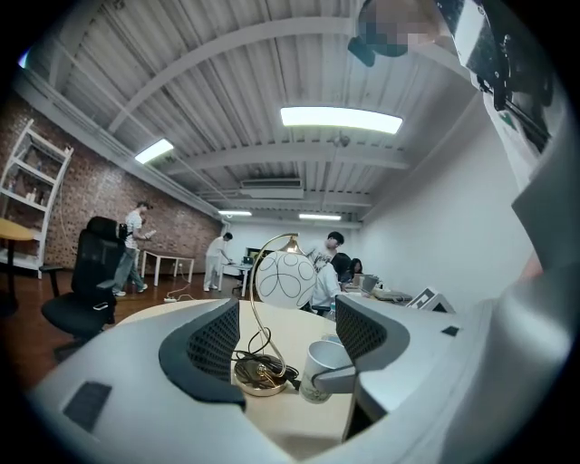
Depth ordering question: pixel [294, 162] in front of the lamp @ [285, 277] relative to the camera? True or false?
false
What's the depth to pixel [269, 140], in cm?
about 215.3 centimetres
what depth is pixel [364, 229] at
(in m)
about 4.253 metres
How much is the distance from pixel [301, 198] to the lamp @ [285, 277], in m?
about 3.772 metres
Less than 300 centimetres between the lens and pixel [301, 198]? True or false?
false
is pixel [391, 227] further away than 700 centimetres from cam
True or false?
false
